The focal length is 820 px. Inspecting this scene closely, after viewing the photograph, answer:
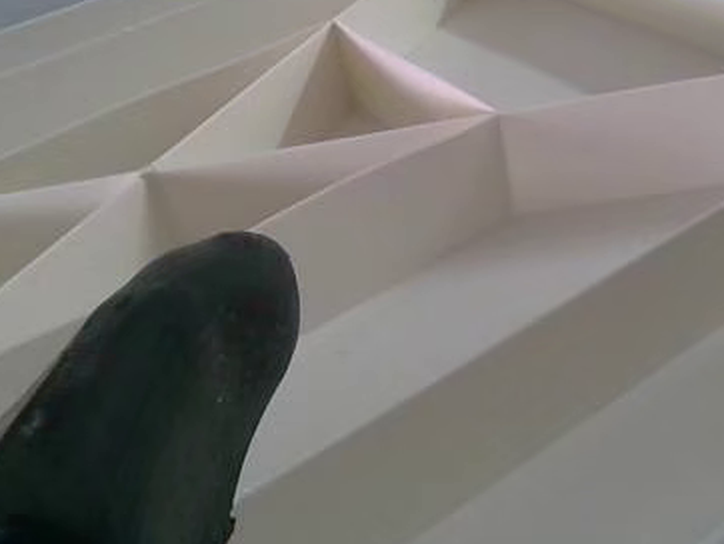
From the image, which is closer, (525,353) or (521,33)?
(525,353)

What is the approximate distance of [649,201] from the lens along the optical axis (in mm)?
231

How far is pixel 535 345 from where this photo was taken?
157 millimetres

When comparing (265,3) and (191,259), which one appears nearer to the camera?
(191,259)

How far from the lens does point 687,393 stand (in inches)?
6.82

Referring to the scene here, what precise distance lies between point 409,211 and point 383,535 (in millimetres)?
92

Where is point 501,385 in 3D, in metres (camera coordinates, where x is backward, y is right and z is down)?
(-0.158, 0.027, 0.022)

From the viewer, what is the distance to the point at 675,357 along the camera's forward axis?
179 millimetres

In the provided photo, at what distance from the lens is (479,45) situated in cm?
34.2

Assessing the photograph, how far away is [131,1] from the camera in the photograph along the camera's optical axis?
344 millimetres

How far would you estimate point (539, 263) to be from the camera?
0.220 metres

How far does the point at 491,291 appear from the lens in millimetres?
218

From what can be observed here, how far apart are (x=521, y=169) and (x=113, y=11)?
7.87 inches

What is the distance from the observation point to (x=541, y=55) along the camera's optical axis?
325 mm

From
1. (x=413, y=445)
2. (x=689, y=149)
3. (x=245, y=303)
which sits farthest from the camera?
(x=689, y=149)

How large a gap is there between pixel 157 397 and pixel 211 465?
0.046ft

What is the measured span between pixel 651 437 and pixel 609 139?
0.296ft

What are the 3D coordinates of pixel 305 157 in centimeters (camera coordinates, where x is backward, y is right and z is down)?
(-22.6, -1.5, -3.2)

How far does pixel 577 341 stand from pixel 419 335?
0.193ft

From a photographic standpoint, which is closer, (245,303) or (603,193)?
(245,303)

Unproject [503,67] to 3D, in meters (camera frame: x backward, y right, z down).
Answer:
(-0.325, 0.058, -0.084)

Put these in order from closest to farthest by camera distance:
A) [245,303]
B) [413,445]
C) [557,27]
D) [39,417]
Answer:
[39,417]
[245,303]
[413,445]
[557,27]
